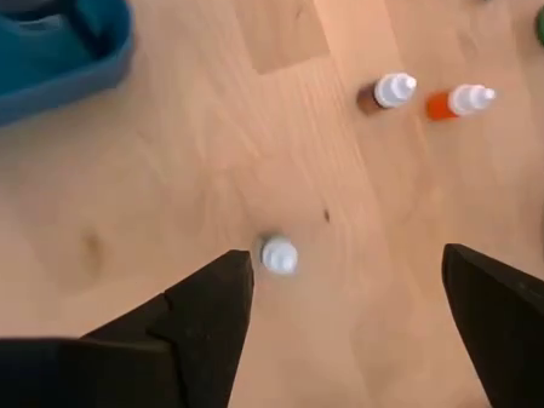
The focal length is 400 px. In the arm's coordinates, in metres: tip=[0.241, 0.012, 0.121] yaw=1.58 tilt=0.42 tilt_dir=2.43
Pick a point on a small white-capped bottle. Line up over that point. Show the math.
Small white-capped bottle: at (278, 254)
Spot straight below the gripper: (270, 215)
Error right in the image ≈ 0.000 m
Error up in the image ≈ -0.018 m
Image right, in the arm's axes = (cos(yaw), sin(yaw)) = (cos(1.58), sin(1.58)) = (-0.009, 1.000)
Image up, in the arm's axes = (-sin(yaw), cos(yaw)) = (-1.000, -0.009)
Move = error right × image right + error up × image up = 0.000 × (-0.009, 1.000) + (-0.018) × (-1.000, -0.009) = (0.018, 0.000) m
Goal = tip + move = (0.241, 0.012) + (0.018, 0.000) = (0.259, 0.012) m
Length of the move = √(0.018² + 0.000²) = 0.018 m
Lined up before moving (within 0.02 m)? 0.018 < 0.02, so yes
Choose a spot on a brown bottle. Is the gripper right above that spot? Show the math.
Brown bottle: at (389, 91)
Spot straight below the gripper: (270, 215)
Error right in the image ≈ 0.060 m
Error up in the image ≈ 0.068 m
Image right, in the arm's axes = (cos(yaw), sin(yaw)) = (cos(1.58), sin(1.58)) = (-0.009, 1.000)
Image up, in the arm's axes = (-sin(yaw), cos(yaw)) = (-1.000, -0.009)
Move = error right × image right + error up × image up = 0.060 × (-0.009, 1.000) + 0.068 × (-1.000, -0.009) = (-0.069, 0.059) m
Goal = tip + move = (0.241, 0.012) + (-0.069, 0.059) = (0.172, 0.071) m
Length of the move = √((-0.069)² + 0.059²) = 0.091 m
Lined up (within 0.02 m)? 0.091 ≥ 0.02, so no
